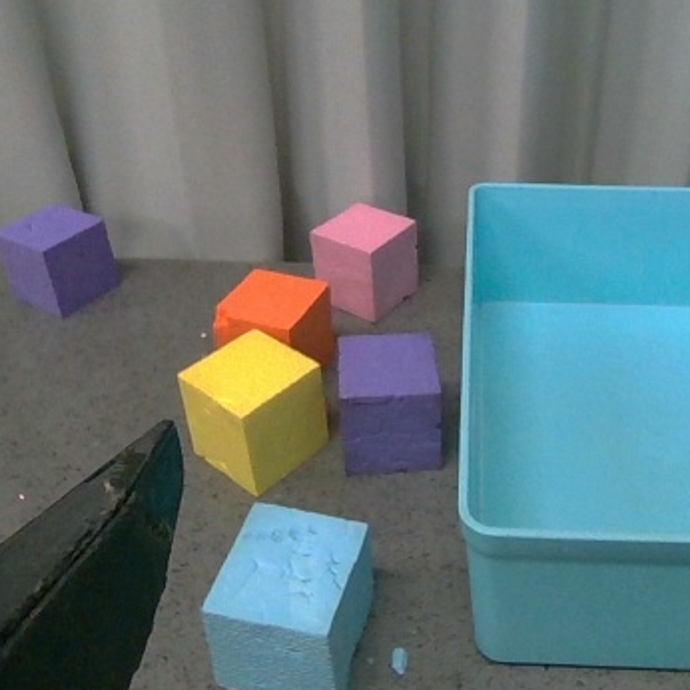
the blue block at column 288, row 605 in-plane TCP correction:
Left 68 mm, down 224 mm
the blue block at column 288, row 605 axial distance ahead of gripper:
143 mm
